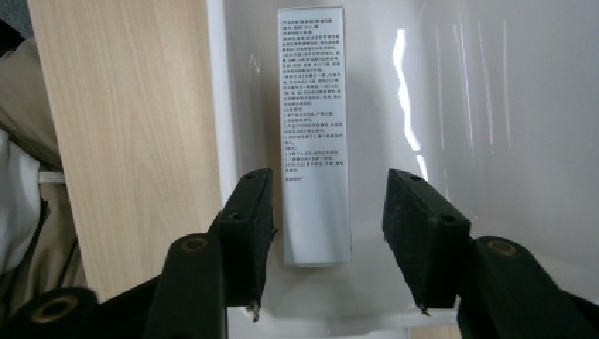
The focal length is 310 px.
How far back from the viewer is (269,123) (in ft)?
0.823

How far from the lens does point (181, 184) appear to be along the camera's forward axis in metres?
0.255

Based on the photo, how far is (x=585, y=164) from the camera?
0.242m

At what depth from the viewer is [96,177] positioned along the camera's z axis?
258mm

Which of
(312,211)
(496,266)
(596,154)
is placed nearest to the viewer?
(496,266)

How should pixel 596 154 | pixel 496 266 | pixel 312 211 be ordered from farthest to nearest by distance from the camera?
pixel 596 154 > pixel 312 211 > pixel 496 266

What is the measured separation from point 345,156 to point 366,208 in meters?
0.103

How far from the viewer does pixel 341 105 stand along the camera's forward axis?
0.524 ft

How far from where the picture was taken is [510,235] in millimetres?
245

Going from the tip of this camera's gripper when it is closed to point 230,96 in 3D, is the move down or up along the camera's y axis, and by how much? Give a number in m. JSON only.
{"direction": "up", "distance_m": 0.035}

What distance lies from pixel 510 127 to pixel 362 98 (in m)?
0.121

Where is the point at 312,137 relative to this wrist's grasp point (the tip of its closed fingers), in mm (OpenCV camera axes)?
(-2, -23, 48)

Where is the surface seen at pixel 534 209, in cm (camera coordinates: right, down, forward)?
(18.9, 3.2, 24.4)

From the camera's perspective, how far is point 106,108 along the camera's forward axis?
0.848 feet

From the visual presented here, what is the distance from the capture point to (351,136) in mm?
251

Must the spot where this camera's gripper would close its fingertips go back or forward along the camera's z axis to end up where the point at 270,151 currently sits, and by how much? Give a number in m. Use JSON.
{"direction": "forward", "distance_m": 0.135}

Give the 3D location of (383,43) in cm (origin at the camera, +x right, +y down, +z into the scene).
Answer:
(6.8, -10.2, 24.8)

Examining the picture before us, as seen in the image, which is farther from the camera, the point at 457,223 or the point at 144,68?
the point at 144,68

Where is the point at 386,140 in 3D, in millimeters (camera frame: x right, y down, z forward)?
(71, -23, 250)

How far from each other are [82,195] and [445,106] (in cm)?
31.1

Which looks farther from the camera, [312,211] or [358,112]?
[358,112]

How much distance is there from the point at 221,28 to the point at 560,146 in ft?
0.886

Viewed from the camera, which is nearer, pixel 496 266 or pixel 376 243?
pixel 496 266

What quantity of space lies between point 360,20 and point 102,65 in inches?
8.67

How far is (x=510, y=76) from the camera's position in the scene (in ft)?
0.800

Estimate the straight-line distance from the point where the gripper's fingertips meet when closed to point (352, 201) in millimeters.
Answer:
144

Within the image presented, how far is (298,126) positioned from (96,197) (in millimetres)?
202
